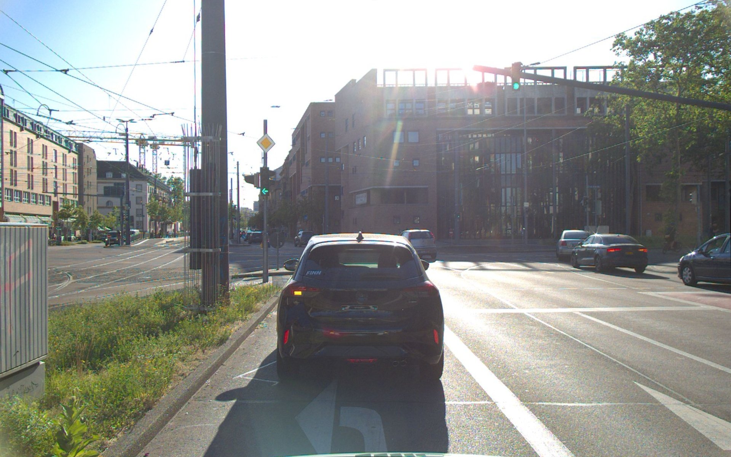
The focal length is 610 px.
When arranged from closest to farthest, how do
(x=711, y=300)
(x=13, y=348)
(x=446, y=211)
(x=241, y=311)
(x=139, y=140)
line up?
(x=13, y=348)
(x=241, y=311)
(x=711, y=300)
(x=139, y=140)
(x=446, y=211)

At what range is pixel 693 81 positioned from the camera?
124 ft

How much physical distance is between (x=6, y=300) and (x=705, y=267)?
17.3m

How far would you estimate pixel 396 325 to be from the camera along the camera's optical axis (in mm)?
5696

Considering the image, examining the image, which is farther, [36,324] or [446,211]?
[446,211]

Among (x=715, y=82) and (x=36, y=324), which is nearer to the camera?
(x=36, y=324)

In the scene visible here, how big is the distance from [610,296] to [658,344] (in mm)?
6153

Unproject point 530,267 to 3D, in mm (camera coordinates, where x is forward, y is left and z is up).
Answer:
(25291, -6551, -1670)

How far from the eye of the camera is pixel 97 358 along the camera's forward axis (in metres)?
6.66

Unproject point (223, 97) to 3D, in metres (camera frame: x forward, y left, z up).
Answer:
(10.82, 2.60, 2.14)

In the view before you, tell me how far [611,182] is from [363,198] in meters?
30.4

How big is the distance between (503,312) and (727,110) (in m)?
14.3

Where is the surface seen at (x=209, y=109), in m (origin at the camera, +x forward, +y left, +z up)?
(10.80, 2.84, 1.93)

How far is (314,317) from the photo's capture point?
5.79 m

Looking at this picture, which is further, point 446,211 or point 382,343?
point 446,211

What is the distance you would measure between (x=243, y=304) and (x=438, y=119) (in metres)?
65.6

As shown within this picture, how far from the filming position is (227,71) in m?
11.0

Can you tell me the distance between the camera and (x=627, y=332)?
9.30 metres

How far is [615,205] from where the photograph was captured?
2876 inches

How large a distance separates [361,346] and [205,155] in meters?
6.06

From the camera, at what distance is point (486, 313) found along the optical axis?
36.7 ft

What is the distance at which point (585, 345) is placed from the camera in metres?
8.22

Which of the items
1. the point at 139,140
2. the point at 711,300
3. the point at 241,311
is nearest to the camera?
the point at 241,311
